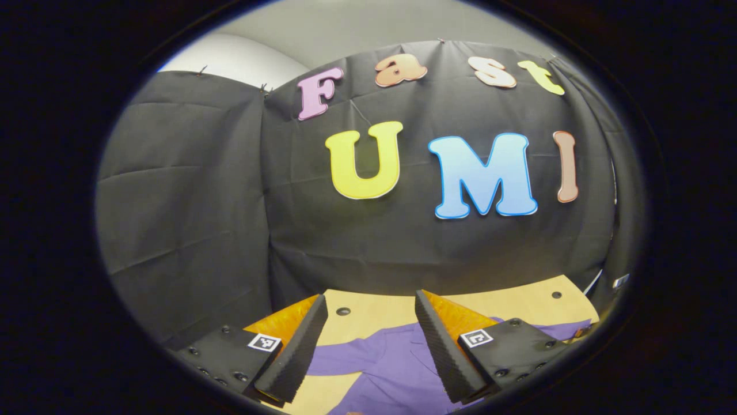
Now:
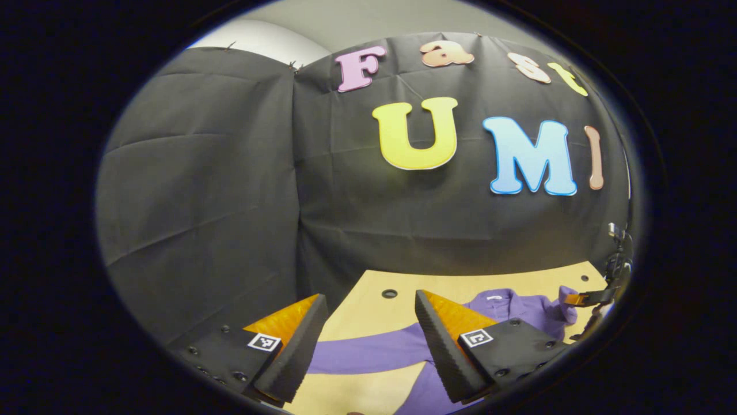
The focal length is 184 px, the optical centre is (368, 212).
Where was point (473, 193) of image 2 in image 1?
[421, 217]
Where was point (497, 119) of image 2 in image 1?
[444, 139]
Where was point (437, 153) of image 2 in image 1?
[381, 182]
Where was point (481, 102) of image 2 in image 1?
[429, 122]
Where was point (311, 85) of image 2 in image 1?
[277, 112]
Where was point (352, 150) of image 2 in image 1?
[308, 179]
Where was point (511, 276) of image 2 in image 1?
[468, 296]
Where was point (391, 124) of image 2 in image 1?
[341, 154]
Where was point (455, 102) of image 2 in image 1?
[400, 126]
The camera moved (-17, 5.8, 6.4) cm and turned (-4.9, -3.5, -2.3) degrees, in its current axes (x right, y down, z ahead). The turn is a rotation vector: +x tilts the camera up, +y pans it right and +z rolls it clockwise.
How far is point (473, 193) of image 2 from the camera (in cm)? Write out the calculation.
In image 1: (421, 217)
Lens distortion: too large to triangulate
Depth ≈ 63.7 cm
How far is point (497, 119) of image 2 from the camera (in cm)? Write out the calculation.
In image 1: (444, 139)
Lens distortion: too large to triangulate
Depth ≈ 53.2 cm
